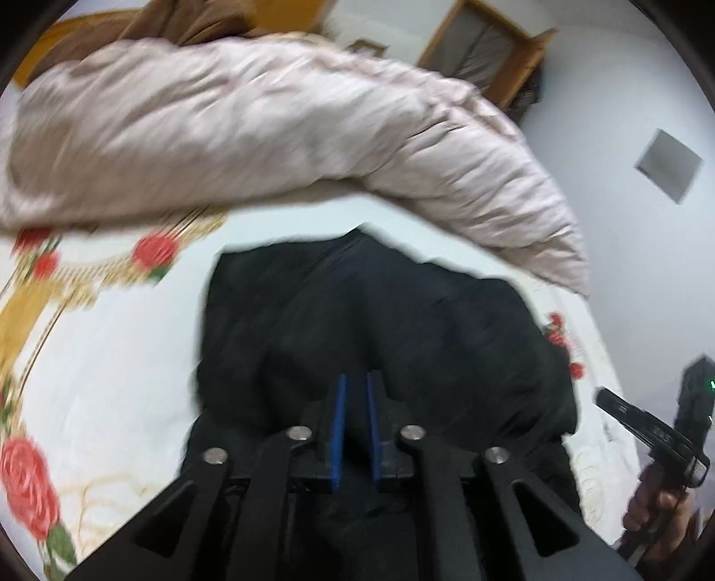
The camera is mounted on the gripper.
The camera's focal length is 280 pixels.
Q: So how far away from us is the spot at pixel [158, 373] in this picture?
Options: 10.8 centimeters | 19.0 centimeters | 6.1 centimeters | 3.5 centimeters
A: 19.0 centimeters
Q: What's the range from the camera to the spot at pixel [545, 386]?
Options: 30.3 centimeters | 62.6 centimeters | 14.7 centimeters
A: 14.7 centimeters
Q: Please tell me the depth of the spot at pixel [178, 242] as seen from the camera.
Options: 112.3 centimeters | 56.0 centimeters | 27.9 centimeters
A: 27.9 centimeters
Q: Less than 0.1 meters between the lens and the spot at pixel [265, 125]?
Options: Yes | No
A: No
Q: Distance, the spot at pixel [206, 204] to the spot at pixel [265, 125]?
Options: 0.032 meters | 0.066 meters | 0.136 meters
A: 0.136 meters
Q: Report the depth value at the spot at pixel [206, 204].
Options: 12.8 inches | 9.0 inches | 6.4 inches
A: 12.8 inches
